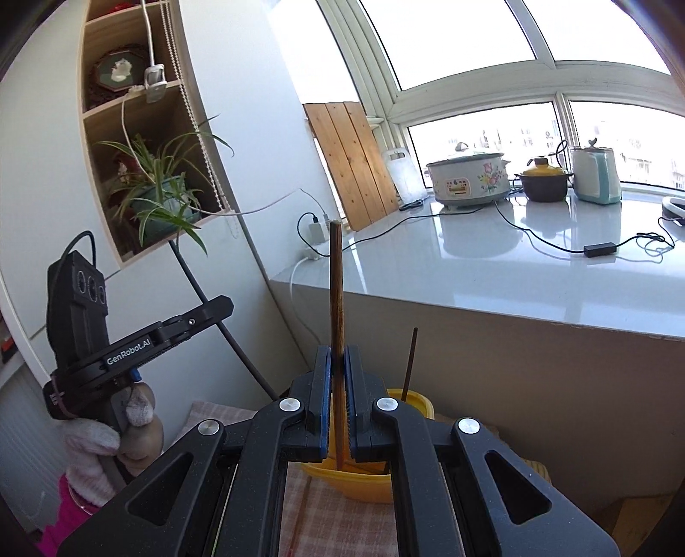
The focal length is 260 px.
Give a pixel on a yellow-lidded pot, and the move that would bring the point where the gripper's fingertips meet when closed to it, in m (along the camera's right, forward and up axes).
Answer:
(544, 182), offset (0.562, 0.384, 0.316)

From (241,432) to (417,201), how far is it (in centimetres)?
97.4

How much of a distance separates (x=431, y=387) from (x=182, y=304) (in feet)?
1.74

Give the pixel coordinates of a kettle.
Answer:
[597,175]

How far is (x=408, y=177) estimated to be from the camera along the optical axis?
95.6cm

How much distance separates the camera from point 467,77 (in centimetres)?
61.8

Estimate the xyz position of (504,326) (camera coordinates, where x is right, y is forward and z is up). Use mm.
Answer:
(193, 258, -47)

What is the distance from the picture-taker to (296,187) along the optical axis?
0.67m

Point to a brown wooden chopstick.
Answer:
(336,291)

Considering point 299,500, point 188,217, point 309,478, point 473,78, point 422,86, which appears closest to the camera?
point 299,500

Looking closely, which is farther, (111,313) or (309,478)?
(111,313)

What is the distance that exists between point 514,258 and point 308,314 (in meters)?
0.42

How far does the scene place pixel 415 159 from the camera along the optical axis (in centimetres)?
97.7

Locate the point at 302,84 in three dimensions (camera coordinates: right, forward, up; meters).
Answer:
(-0.121, 0.720, 0.700)

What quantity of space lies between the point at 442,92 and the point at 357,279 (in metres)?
0.80

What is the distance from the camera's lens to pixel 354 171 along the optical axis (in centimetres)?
79.0

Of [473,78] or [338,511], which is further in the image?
[473,78]

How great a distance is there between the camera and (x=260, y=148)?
58.9 cm

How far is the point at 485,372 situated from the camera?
30.2 cm

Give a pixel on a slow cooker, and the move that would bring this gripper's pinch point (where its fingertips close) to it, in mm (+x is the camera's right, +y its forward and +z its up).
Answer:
(469,178), offset (356, 482, 326)

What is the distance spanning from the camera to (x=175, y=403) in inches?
19.84

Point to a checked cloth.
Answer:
(343, 514)

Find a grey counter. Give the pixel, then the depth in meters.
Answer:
(492,265), 0.360 meters
